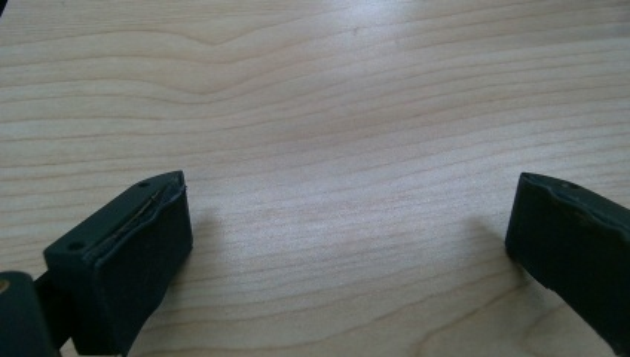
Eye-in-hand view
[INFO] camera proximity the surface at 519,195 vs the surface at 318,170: surface at 519,195
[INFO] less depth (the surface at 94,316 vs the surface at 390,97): surface at 94,316
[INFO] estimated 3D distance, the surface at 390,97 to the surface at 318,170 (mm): 40
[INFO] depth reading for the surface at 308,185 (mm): 106
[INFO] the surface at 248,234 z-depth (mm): 99
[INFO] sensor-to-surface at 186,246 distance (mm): 90
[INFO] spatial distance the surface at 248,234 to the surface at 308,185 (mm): 24
